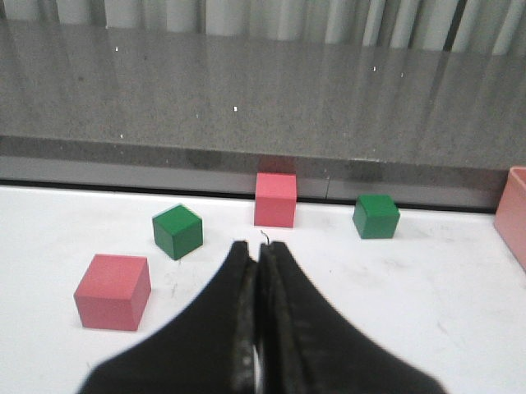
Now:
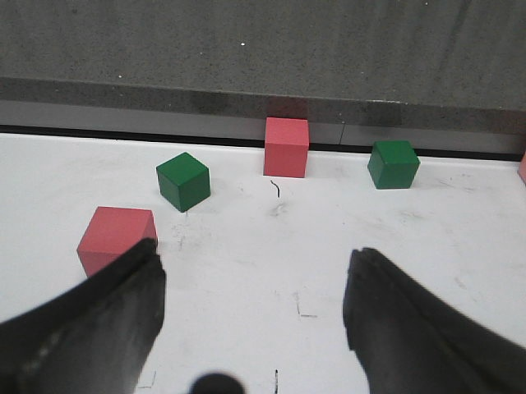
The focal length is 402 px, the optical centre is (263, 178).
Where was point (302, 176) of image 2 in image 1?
[291, 226]
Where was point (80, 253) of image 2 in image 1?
[77, 298]
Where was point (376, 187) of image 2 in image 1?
[361, 237]
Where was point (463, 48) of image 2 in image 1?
[435, 113]
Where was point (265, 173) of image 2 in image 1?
[255, 224]
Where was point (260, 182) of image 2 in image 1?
[251, 232]
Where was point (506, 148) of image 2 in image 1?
[480, 202]
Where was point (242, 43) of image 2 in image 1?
[235, 108]
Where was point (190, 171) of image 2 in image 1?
[184, 222]
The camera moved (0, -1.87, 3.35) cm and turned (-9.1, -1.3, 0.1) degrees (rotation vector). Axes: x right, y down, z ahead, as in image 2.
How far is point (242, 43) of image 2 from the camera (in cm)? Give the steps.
In image 1: (235, 108)
Lens distortion: small
With the camera's turn undone = (235, 108) rotated by (9.1, 1.3, -0.1) degrees = (243, 40)
Disparity in y = 40 - 43 = -3 px, too small to triangulate
Estimated depth ≈ 67.1 cm
